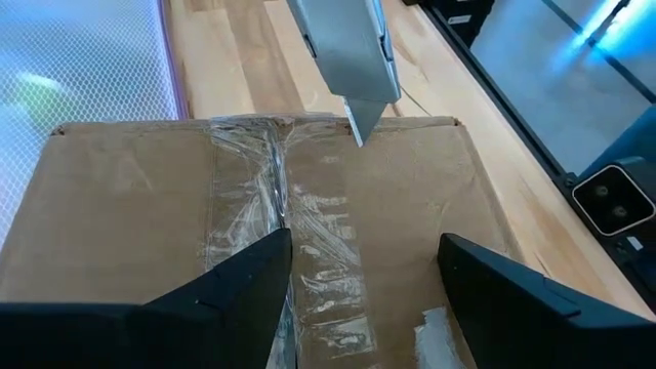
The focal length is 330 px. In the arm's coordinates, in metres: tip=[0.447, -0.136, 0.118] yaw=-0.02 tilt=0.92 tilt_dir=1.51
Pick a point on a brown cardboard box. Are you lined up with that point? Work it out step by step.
Brown cardboard box: at (134, 206)
Where the gripper would land if it went straight down: (360, 248)
Error right in the image ≈ -0.078 m
Error up in the image ≈ 0.012 m
Image right, in the arm's axes = (cos(yaw), sin(yaw)) = (cos(-0.02), sin(-0.02)) = (1.000, -0.020)
Image up, in the arm's axes = (-sin(yaw), cos(yaw)) = (0.020, 1.000)
Move = error right * image right + error up * image up = -0.078 * (1.000, -0.020) + 0.012 * (0.020, 1.000) = (-0.078, 0.014) m
Goal = tip + move = (0.447, -0.136) + (-0.078, 0.014) = (0.369, -0.122) m
Length of the move = sqrt((-0.078)^2 + 0.014^2) = 0.079 m
Lined up (within 0.02 m)? 0.079 >= 0.02, so no
